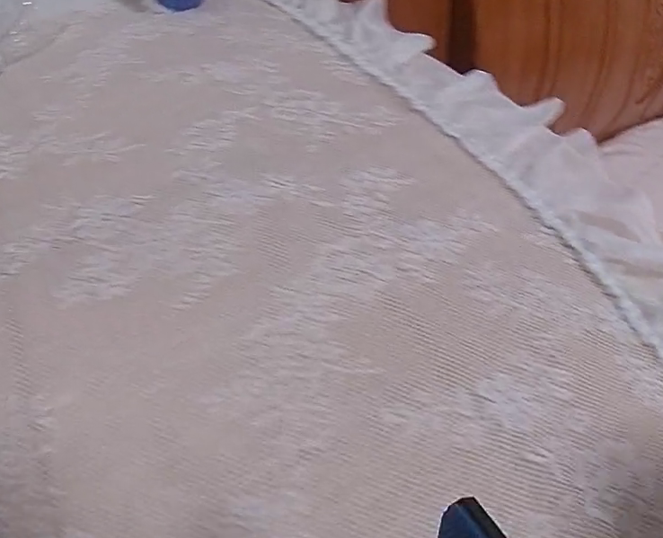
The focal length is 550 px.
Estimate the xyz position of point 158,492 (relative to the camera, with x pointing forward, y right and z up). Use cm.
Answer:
(19.0, -6.4, -8.4)

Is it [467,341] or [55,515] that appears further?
[467,341]

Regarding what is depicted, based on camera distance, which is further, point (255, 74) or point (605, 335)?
point (255, 74)

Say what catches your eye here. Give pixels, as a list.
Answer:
- lace cloth (135, 328)

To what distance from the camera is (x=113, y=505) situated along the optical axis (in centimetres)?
18.4

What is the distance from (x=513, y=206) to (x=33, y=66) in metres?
0.36

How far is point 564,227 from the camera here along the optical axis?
12.56 inches

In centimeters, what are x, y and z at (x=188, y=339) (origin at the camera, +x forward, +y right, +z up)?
(23.7, -6.3, -3.1)

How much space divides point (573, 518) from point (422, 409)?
0.09 meters

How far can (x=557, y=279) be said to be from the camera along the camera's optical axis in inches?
11.61

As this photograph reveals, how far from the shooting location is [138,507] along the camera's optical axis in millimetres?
185

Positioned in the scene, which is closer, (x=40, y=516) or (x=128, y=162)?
(x=40, y=516)

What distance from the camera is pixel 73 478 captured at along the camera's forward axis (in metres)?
0.19

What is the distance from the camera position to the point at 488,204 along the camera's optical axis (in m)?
0.33

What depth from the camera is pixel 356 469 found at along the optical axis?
209 mm

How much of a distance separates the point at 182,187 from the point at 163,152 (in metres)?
0.04

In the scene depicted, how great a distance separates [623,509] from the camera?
21.2cm

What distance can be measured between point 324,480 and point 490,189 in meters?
0.21
